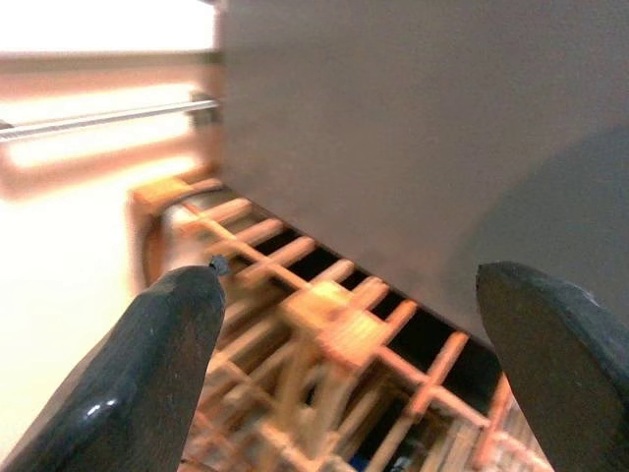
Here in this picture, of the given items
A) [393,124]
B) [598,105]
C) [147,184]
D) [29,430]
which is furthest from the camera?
[147,184]

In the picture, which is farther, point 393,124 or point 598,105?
point 393,124

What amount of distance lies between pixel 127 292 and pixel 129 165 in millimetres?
186

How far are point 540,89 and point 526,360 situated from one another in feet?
0.677

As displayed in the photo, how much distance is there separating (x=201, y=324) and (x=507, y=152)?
238 mm

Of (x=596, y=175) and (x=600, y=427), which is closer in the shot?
(x=600, y=427)

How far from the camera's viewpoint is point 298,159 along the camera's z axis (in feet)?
1.237

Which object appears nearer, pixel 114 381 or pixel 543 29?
pixel 114 381

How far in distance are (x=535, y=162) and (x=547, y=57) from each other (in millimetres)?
60

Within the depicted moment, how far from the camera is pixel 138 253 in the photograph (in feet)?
1.665

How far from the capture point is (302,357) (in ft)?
1.120

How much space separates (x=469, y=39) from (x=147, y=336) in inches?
10.16

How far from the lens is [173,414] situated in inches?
2.78

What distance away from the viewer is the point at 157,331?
0.215ft

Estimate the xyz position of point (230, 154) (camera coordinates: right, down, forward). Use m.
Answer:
(-0.096, -0.088, 0.437)

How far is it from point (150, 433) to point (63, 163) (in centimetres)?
39.7

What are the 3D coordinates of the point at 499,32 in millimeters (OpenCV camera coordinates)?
(107, -120, 235)

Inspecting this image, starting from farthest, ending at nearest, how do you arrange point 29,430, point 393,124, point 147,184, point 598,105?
point 147,184 > point 393,124 > point 598,105 > point 29,430

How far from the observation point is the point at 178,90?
0.434 meters

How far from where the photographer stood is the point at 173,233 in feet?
1.540

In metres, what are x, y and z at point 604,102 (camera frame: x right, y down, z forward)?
(0.155, -0.072, 0.216)

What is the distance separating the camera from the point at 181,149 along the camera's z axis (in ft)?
1.605

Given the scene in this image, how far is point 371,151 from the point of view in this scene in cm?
32.2
